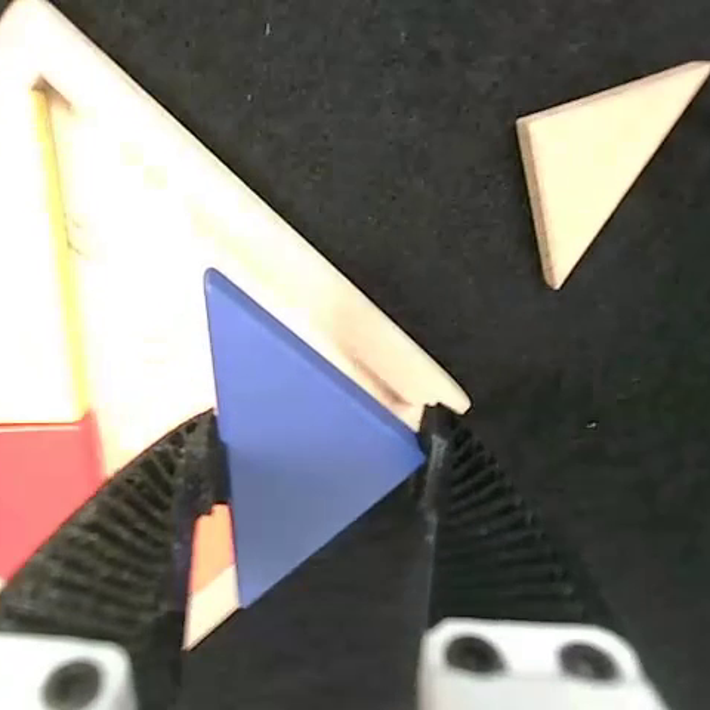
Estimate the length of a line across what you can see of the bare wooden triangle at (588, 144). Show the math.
True span ≈ 2.3 cm
Opposite edges: (541, 111), (636, 178)
Span in the image = √((636 - 541)² + (178 - 111)²) = 116 px
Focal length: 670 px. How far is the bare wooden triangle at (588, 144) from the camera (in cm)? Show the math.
Depth = focal length · true span / span in the image = 670 · 2.3 / 116 = 13.3 cm
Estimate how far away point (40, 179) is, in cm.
13.3
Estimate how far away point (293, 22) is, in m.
0.130
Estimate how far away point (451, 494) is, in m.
0.106
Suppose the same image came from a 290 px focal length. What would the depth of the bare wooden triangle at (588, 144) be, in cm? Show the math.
Depth = focal length · true span / span in the image = 290 · 2.3 / 116 = 5.8 cm
